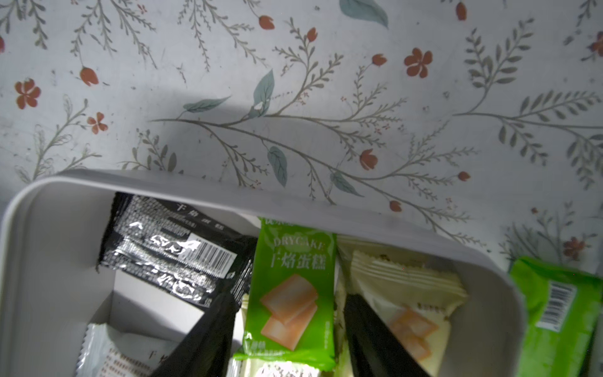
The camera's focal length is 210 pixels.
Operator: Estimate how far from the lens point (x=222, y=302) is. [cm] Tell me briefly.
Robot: 8.5 centimeters from the camera.
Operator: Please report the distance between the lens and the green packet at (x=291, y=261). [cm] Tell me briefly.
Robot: Around 10.7 centimeters.
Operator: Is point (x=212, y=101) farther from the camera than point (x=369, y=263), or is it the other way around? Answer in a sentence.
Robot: Point (x=212, y=101) is farther.
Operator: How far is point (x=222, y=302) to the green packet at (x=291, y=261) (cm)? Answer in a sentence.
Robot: They're about 3.6 centimeters apart.
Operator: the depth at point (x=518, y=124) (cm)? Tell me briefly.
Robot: Somewhere near 12.9 centimeters.
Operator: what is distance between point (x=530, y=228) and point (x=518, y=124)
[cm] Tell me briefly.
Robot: Somewhere around 6.0 centimeters.
